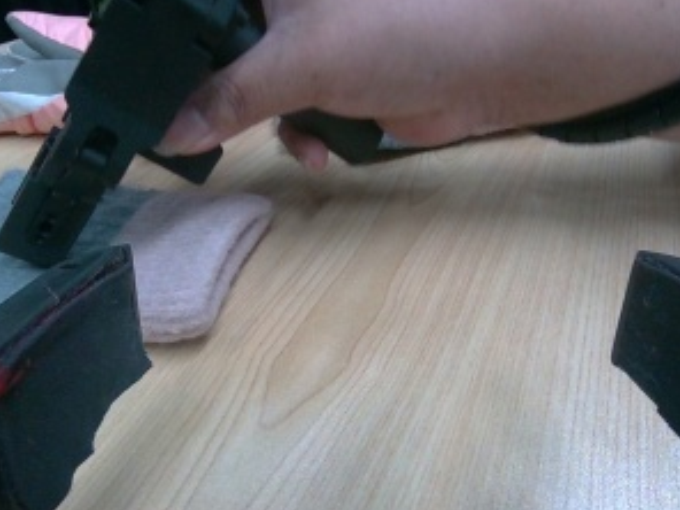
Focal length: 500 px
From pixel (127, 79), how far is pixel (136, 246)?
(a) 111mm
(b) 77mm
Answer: b
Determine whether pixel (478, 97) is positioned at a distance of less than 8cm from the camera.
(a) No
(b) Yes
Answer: a
